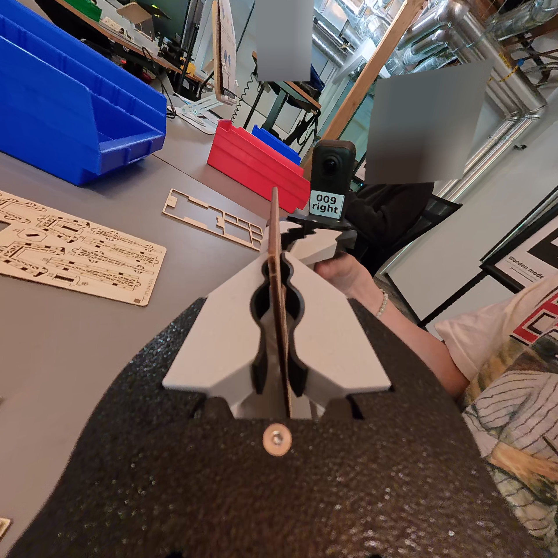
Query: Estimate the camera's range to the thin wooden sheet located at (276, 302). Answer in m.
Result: 0.101m.
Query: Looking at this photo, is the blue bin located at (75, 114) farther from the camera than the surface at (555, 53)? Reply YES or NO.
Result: NO.
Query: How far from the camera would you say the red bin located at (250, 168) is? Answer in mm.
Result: 610mm.
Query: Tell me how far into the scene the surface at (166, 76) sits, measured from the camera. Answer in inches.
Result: 123.6in.
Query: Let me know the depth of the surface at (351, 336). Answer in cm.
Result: 8.0cm.
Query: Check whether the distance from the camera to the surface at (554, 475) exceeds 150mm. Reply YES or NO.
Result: YES.
